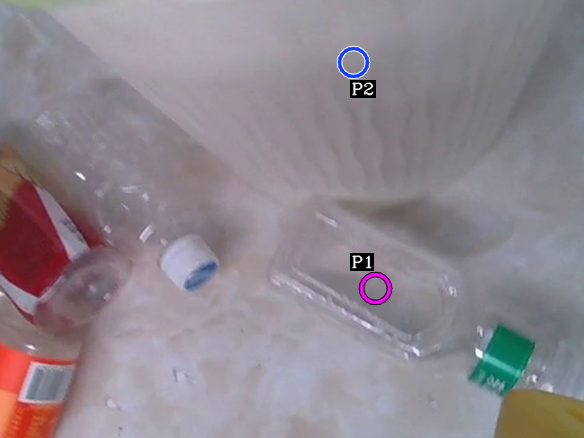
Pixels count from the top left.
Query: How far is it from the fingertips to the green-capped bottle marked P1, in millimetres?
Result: 257
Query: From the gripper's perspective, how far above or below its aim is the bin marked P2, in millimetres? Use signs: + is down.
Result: -39
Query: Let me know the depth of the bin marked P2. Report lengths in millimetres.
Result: 171
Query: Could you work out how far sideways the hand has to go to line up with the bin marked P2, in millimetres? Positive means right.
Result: 35
